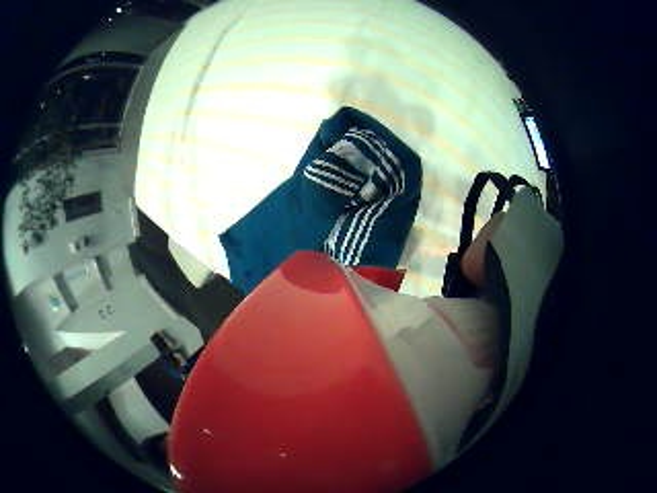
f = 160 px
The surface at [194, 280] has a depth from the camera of 40 inches.
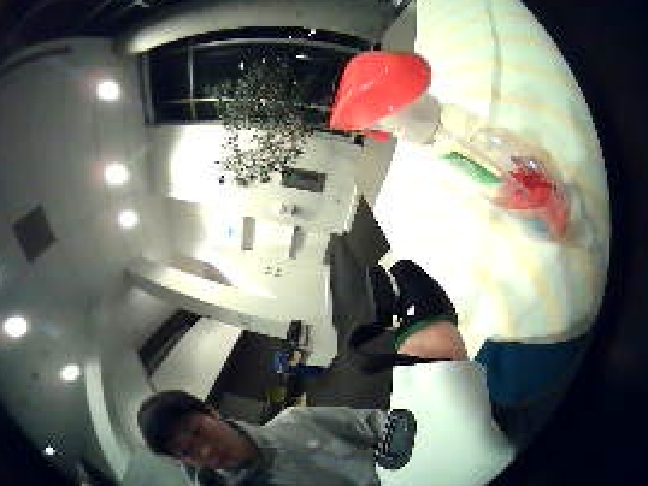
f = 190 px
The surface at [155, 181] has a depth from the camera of 102 inches.
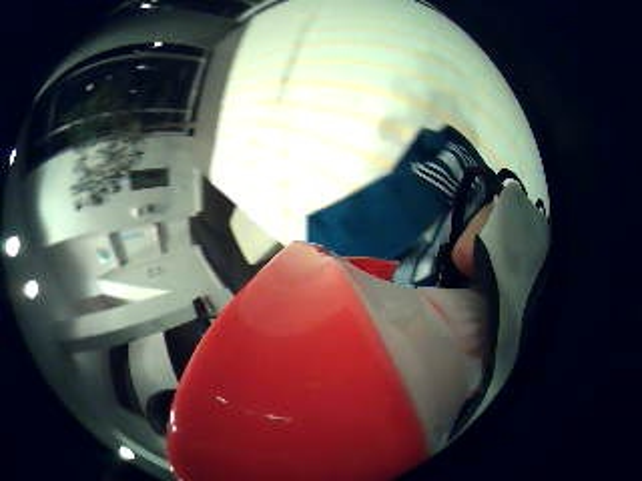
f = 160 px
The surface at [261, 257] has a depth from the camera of 44 inches.
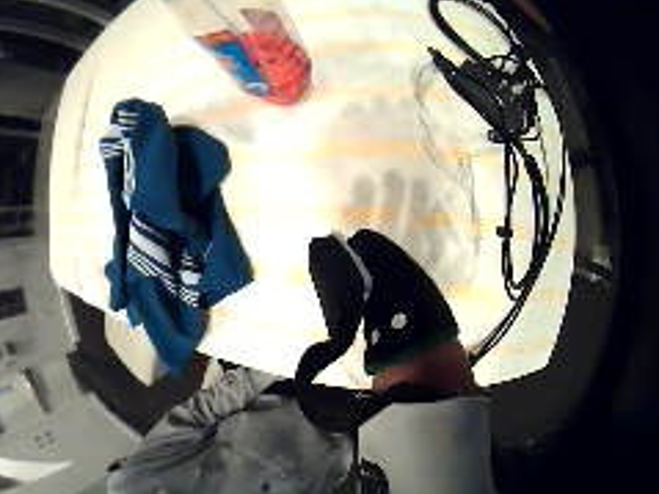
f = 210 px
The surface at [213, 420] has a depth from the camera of 15 inches.
